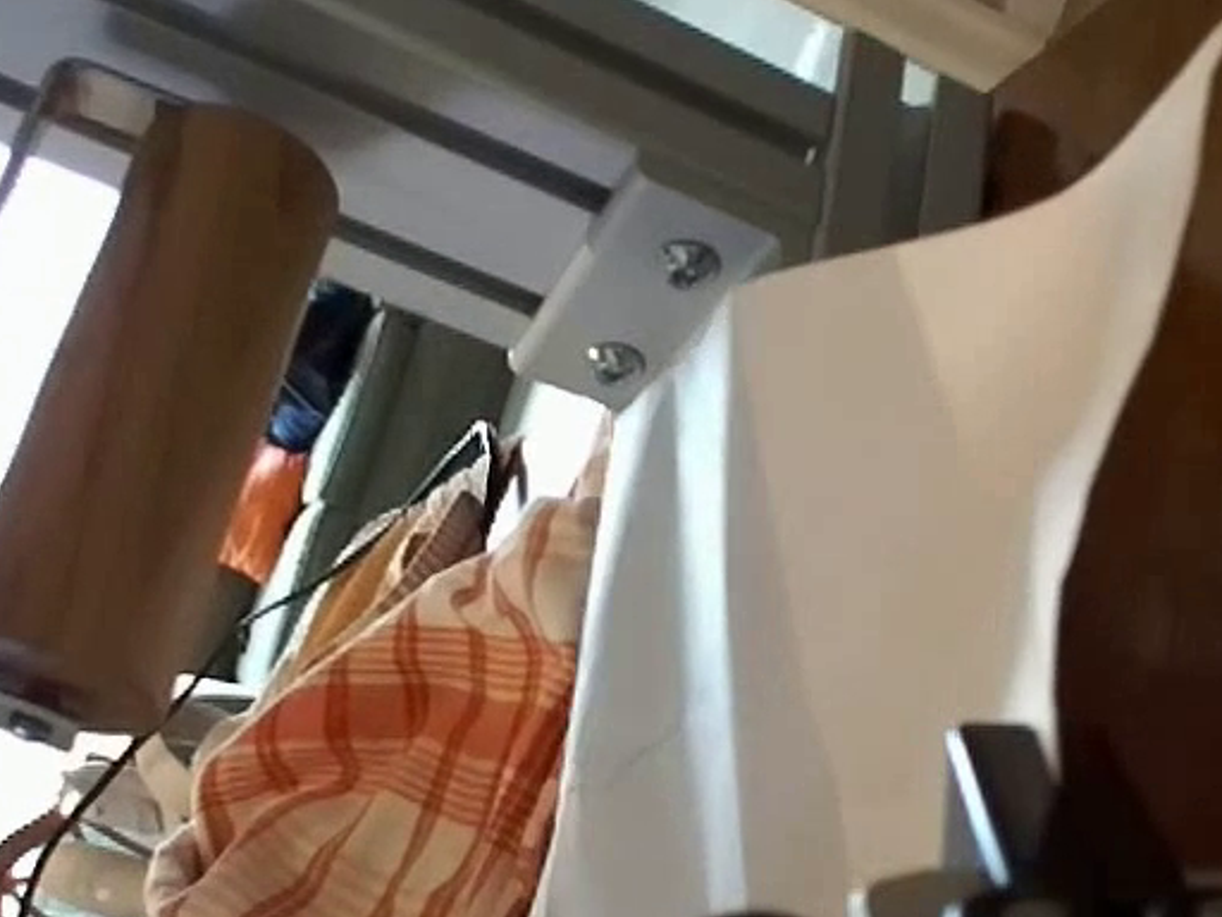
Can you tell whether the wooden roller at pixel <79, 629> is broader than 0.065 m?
nope
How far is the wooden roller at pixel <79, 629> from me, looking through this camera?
28.9 cm
